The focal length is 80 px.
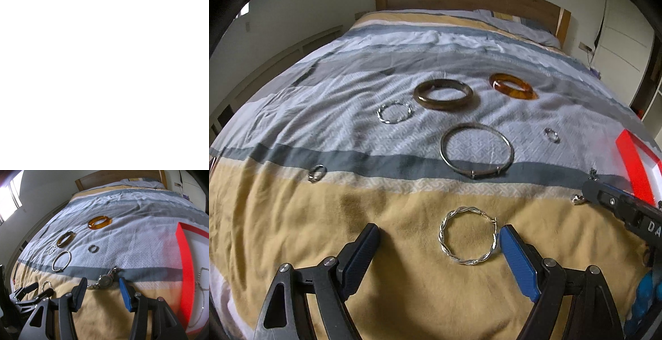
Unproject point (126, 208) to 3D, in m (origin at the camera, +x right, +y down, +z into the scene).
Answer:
(0.094, -0.207, 0.279)

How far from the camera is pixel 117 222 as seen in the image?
0.22 m

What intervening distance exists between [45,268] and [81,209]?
0.47 metres

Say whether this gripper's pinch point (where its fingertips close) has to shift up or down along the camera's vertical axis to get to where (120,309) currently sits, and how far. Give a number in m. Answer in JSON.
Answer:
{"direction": "down", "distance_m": 0.032}

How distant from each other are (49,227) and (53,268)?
0.48 meters

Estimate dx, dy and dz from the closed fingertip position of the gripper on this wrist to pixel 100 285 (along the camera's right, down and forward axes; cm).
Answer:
(-0.6, 0.6, -1.0)

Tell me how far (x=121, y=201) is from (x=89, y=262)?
16.05 inches

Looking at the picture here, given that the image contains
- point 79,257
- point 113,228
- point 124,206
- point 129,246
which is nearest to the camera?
point 129,246

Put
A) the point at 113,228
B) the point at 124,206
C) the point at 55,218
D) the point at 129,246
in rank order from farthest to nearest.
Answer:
the point at 55,218 → the point at 124,206 → the point at 113,228 → the point at 129,246

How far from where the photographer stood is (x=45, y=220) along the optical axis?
1143mm

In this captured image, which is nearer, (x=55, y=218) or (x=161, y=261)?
(x=161, y=261)

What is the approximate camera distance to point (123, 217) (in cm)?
22.8

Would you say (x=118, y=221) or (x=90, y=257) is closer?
(x=90, y=257)

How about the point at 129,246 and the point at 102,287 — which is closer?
the point at 102,287

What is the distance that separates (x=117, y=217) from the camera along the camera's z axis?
240 mm

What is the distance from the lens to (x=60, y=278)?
0.16 metres

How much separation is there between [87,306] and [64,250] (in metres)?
0.17

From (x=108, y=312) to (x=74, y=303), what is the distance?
0.184 ft

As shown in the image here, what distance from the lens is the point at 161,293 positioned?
0.08 meters

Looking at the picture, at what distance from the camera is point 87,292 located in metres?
0.12

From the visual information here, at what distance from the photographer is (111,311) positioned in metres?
0.09

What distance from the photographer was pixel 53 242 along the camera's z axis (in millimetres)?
282

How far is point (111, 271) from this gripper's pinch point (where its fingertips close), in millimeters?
19

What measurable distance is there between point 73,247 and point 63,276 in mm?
84

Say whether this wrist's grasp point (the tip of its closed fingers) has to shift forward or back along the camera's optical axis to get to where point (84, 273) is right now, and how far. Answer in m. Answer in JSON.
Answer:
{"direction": "forward", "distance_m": 0.019}

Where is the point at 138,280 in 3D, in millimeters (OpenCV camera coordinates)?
(53, 34, 110)

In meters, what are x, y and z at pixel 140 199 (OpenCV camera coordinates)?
(0.209, -0.331, 0.331)
